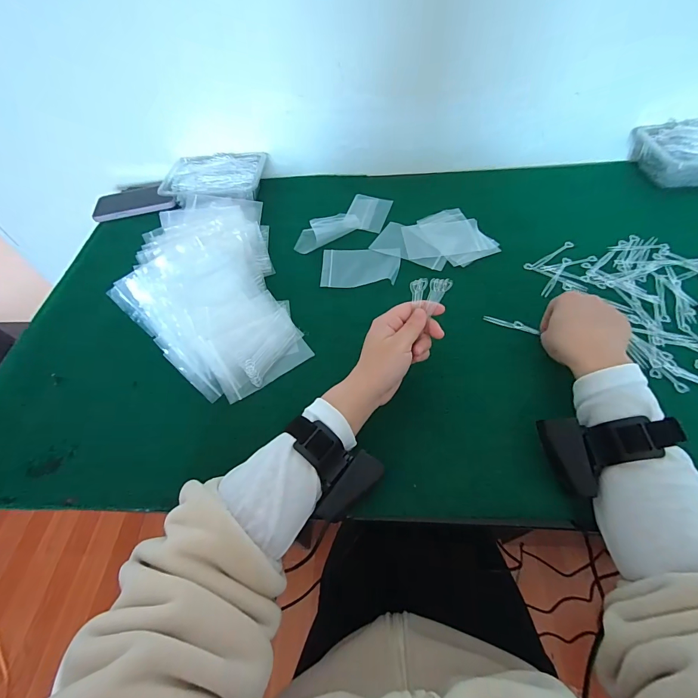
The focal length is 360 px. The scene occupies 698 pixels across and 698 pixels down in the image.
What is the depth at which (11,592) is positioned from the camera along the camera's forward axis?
38.79 inches

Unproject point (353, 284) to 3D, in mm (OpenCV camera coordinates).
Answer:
(5, -95, 522)

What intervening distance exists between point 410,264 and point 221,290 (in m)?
0.274

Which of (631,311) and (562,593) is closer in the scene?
(562,593)

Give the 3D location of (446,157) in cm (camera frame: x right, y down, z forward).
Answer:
(17.8, -35.2, 65.4)

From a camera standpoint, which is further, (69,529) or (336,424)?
(69,529)

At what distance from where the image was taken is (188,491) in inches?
11.94

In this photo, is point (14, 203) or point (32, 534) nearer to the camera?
point (14, 203)

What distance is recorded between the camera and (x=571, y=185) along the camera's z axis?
73.0 centimetres

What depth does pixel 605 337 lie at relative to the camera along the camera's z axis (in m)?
0.353

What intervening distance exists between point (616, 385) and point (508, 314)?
0.556ft

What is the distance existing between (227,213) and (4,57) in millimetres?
591

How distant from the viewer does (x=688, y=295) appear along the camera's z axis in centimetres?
46.7

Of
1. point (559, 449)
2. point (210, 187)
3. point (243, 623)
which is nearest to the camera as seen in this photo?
point (243, 623)

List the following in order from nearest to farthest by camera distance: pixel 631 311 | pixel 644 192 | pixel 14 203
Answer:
pixel 631 311, pixel 644 192, pixel 14 203

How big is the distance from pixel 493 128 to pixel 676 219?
0.359m

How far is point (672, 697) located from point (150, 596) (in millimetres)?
334

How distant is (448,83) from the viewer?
0.590 m

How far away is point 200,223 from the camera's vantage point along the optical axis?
0.528m

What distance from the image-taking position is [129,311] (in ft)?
1.538

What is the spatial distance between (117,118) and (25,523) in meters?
1.145

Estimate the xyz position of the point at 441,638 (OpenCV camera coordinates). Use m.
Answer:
(0.091, 0.286, 0.360)

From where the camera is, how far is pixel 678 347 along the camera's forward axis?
0.425 metres
